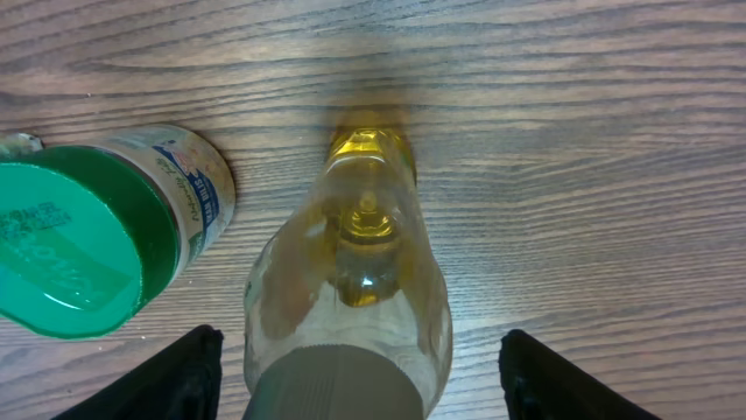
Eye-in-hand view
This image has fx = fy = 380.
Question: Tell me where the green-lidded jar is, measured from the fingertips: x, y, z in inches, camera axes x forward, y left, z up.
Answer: (1.1, 3.3, 1.4)

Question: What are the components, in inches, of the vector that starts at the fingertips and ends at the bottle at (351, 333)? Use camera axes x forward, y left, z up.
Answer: (-1.2, 0.1, 0.5)

